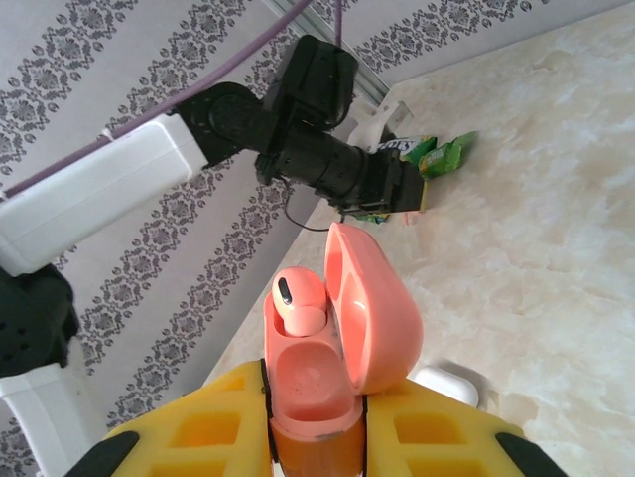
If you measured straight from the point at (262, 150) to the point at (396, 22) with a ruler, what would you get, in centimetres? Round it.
42 cm
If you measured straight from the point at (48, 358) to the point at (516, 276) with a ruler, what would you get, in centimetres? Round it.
40 cm
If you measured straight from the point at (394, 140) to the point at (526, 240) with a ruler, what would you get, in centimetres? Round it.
32 cm
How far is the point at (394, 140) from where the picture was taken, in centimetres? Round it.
61 cm
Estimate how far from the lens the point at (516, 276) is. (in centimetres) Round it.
34 cm
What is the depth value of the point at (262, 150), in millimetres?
355 mm
